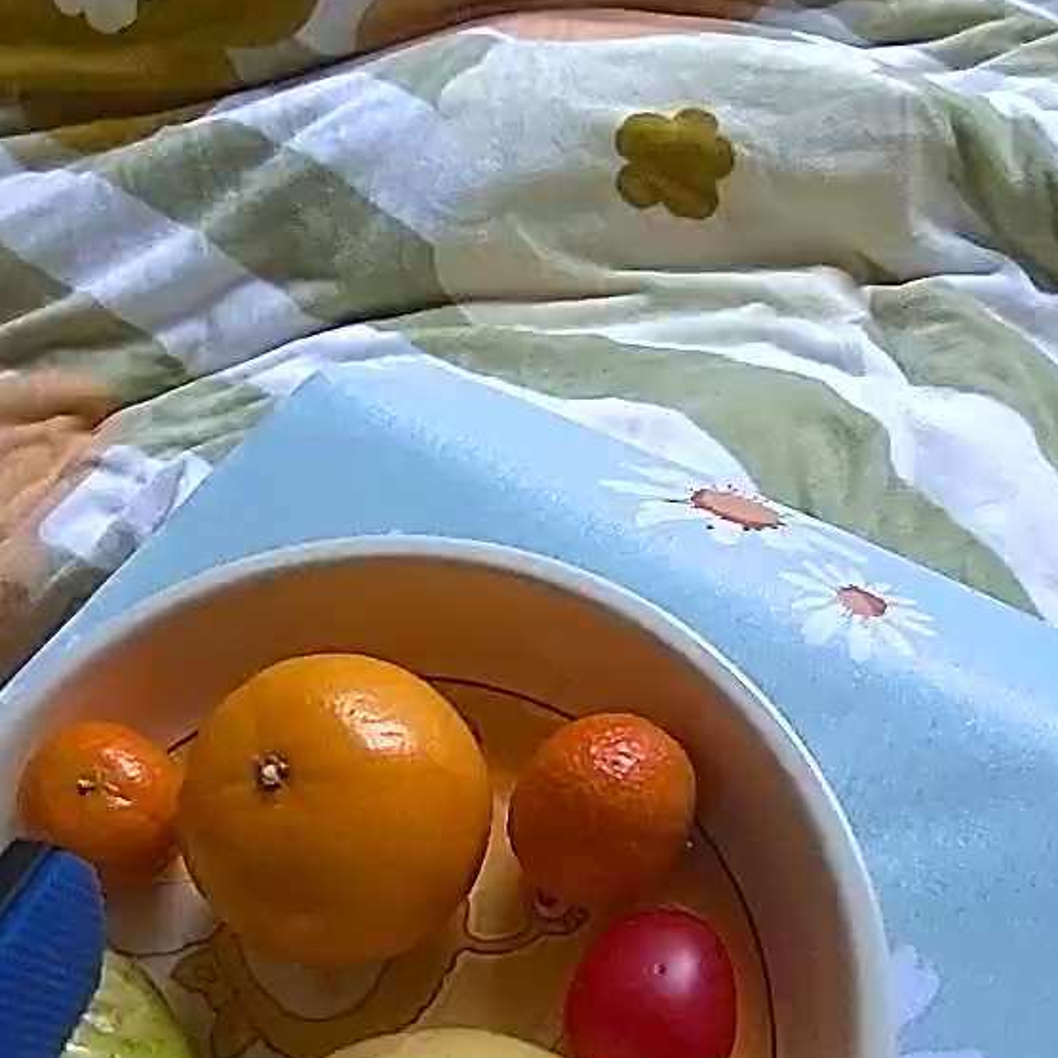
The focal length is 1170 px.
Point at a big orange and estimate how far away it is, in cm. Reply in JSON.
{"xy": [335, 807], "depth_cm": 19.0}
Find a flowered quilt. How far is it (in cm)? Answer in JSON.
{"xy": [769, 177], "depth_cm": 59.1}
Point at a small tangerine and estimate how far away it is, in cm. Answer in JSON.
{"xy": [99, 802], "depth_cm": 21.5}
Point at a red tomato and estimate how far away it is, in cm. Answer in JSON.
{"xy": [655, 1003], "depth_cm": 18.4}
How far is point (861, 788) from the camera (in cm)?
23.4
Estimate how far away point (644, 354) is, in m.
0.556
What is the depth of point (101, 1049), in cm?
17.6
